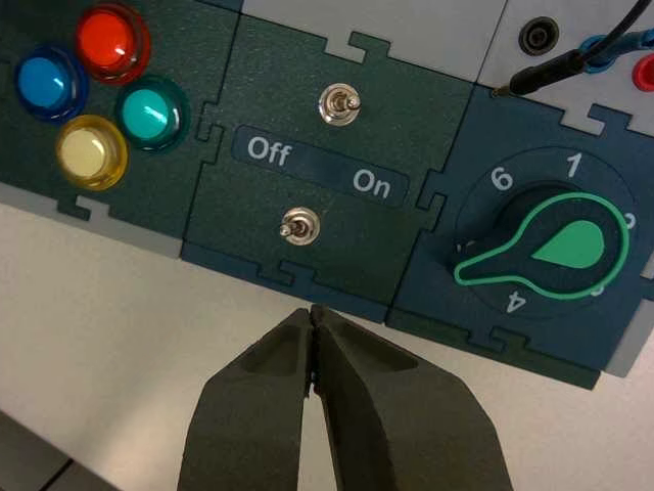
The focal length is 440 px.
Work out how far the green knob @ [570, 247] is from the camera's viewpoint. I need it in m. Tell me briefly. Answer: The camera is separated from the green knob @ [570, 247] by 0.163 metres.
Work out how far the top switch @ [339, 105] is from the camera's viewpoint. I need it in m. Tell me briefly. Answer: The camera is separated from the top switch @ [339, 105] by 0.180 metres.
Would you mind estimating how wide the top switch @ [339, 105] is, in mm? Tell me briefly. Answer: The estimated width of the top switch @ [339, 105] is 17 millimetres.
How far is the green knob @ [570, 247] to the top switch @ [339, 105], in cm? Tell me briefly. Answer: The distance from the green knob @ [570, 247] to the top switch @ [339, 105] is 10.5 centimetres.
